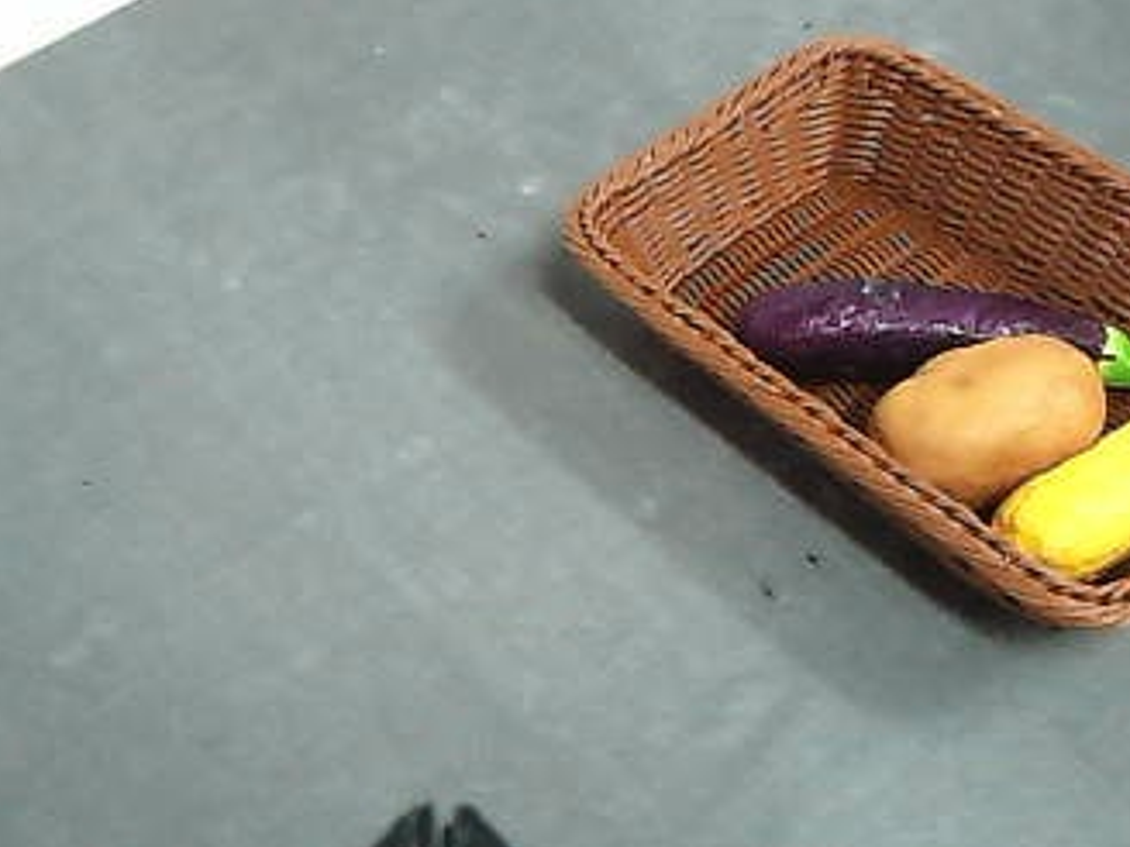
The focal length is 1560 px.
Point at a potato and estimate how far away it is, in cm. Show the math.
Position in the image: (1000, 411)
Opposite edges: (903, 464), (1085, 359)
Size in the image = √((1085 − 903)² + (464 − 359)²) = 210 px
Real size ≈ 8.0 cm
Depth = focal length × real size ÷ size in the image = 1560 × 8.0 ÷ 210 = 59.4 cm
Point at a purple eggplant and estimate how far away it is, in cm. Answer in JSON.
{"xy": [852, 325], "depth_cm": 63.6}
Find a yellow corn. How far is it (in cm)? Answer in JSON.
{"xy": [1114, 497], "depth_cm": 56.1}
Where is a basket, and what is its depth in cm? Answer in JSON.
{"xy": [852, 160], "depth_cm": 74.3}
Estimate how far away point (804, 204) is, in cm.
73.7
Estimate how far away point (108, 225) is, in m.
0.773
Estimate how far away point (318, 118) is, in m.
0.809
